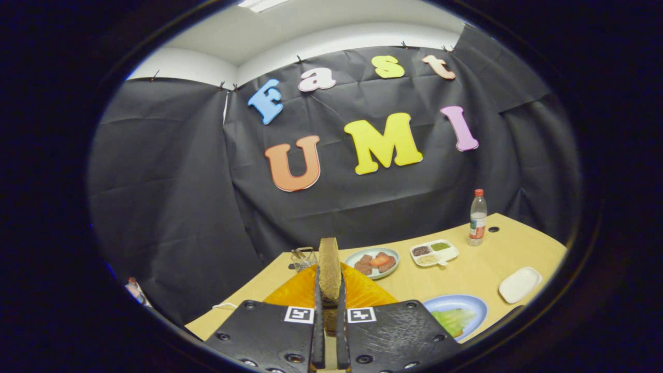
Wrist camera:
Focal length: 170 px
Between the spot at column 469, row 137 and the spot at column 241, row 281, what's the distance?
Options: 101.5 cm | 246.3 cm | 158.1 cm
158.1 cm
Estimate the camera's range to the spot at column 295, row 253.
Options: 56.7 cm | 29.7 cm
56.7 cm
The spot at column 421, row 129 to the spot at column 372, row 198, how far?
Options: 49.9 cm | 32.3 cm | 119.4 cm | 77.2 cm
49.9 cm
